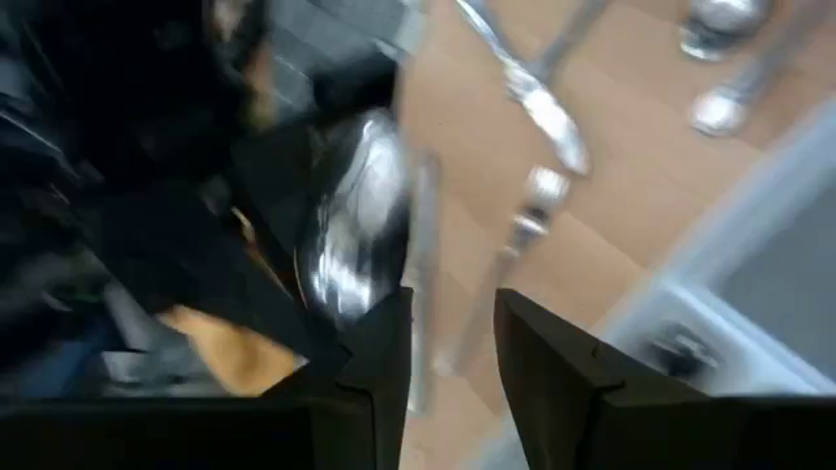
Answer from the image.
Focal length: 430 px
Query: Measure the sideways offset of the spoon near (352,248) from the jaws. Give it in mm. A rough figure will do. Leave out the unit. Positive means left.
Result: +30
Query: What is the depth gap between the gripper fingertips and the spoon near (352,248), along the approach direction only (mm)? A rough figure will do. Leave out the unit.
Result: 24
